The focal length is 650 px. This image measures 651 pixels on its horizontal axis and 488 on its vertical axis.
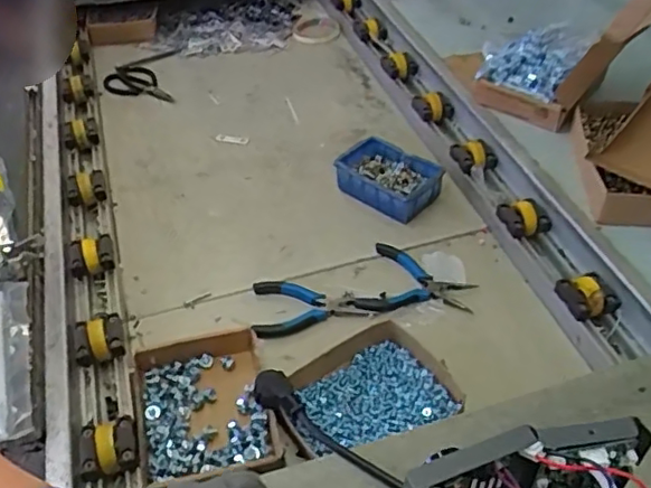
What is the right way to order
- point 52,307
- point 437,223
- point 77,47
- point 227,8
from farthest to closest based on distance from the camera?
point 227,8
point 77,47
point 437,223
point 52,307

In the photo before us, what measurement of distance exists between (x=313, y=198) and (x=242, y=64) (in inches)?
17.10

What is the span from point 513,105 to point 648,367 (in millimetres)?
473

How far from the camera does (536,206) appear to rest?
878 millimetres

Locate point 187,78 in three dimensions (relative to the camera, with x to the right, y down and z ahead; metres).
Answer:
(-0.259, -0.310, 1.232)

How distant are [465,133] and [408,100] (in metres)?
0.144

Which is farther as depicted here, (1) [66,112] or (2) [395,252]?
(1) [66,112]

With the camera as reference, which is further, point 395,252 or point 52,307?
point 395,252

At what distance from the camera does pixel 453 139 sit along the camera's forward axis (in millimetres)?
1044

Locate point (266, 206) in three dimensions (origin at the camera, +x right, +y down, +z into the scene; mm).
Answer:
(-87, -56, 976)

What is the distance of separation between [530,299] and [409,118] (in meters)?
0.417

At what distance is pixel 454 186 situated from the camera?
98.1 cm

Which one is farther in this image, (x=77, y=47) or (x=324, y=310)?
(x=77, y=47)

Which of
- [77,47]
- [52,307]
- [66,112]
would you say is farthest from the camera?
[77,47]

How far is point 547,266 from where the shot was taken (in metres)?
0.855

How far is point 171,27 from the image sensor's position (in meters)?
1.388

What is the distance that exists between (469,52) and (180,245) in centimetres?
62.8

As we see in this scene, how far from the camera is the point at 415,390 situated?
0.721 meters

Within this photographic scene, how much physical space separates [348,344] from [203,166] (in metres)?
0.440

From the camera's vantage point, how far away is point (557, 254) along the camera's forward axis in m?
0.851

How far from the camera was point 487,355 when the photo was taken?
2.565 ft

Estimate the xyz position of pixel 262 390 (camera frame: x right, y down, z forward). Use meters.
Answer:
(-0.064, 0.149, 0.666)

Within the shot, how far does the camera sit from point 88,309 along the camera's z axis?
82.3 cm
